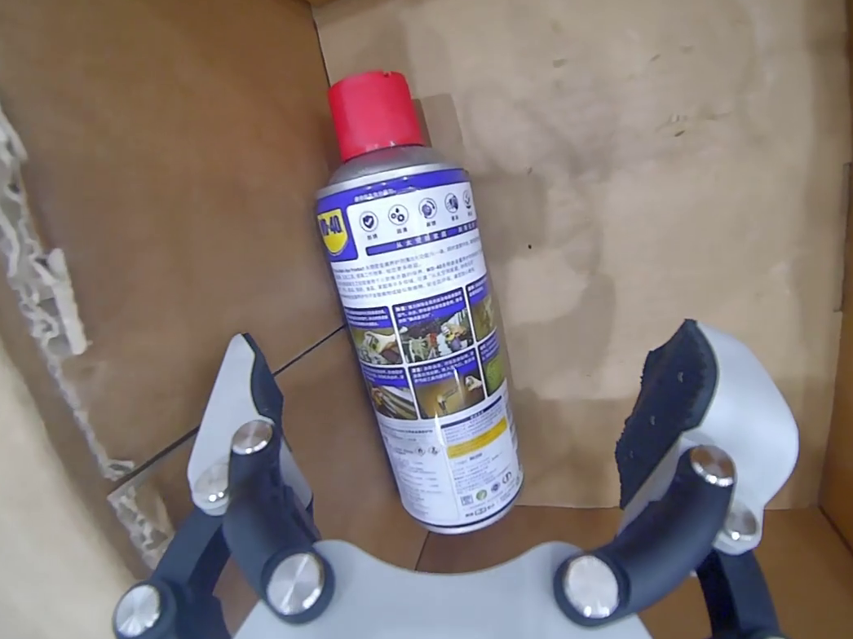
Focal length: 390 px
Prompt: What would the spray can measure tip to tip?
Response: Somewhere around 19.3cm.

